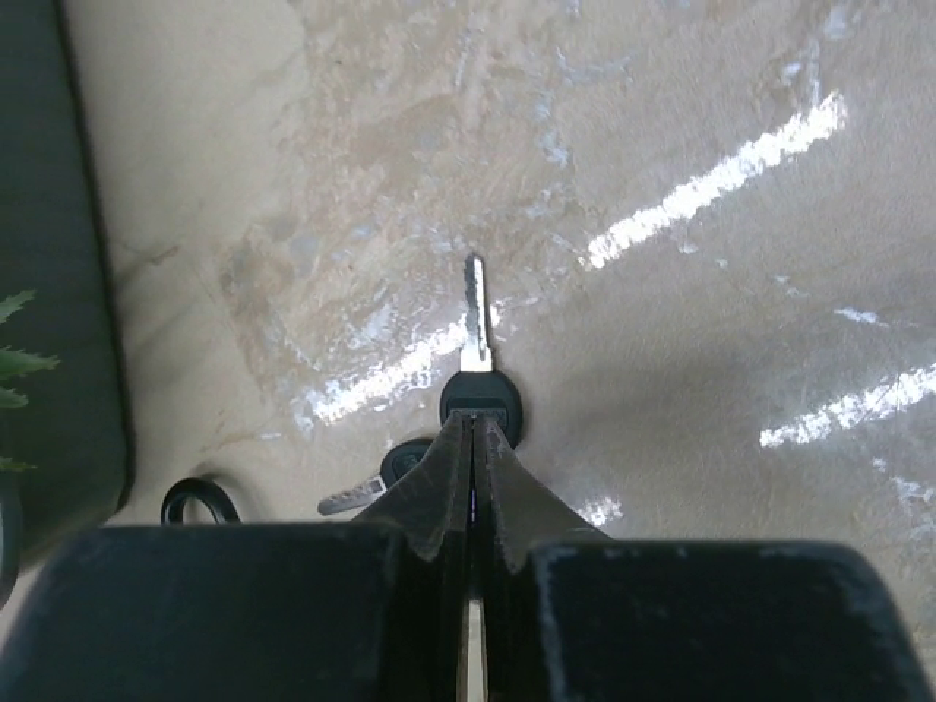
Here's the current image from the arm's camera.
How far in front of the tool tip does the key at 478,388 sit along the gripper's pointing direction, ignoring sideways offset in cm? Format: JSON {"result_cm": 2.5}
How much lateral travel brings the tool tip in line with the key at 478,388 in cm? Format: JSON Count left as positive. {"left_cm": -0.1}
